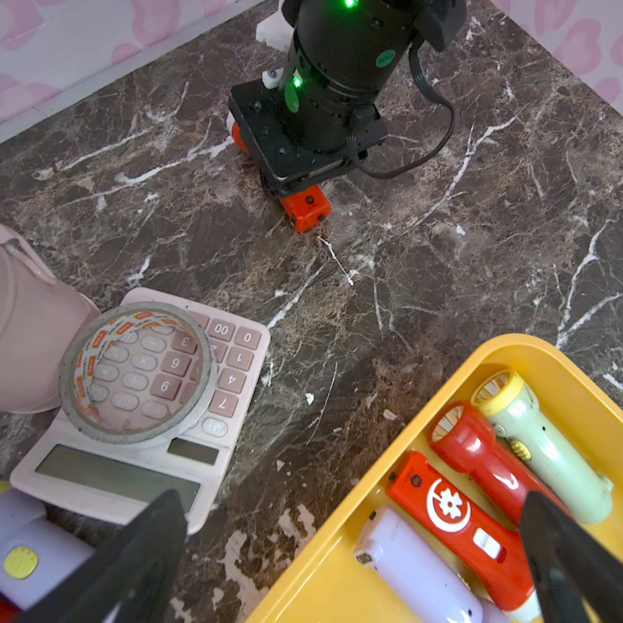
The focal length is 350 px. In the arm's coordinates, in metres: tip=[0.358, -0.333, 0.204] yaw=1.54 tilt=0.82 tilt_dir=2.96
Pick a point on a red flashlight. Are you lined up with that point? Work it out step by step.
Red flashlight: at (430, 498)
Spot straight below the gripper: (315, 465)
Offset right in the image ~ 0.080 m
Offset up in the image ~ -0.020 m
Image right, in the arm's axes = (cos(yaw), sin(yaw)) = (cos(1.54), sin(1.54)) = (0.031, 1.000)
Image up, in the arm's axes = (-sin(yaw), cos(yaw)) = (-1.000, 0.031)
Move = offset right * image right + offset up * image up = 0.080 * (0.031, 1.000) + (-0.020) * (-1.000, 0.031) = (0.022, 0.079) m
Goal = tip + move = (0.358, -0.333) + (0.022, 0.079) = (0.380, -0.254) m
Distance to move = sqrt(0.022**2 + 0.079**2) = 0.082 m
Lined up (within 0.02 m)? 0.082 >= 0.02, so no
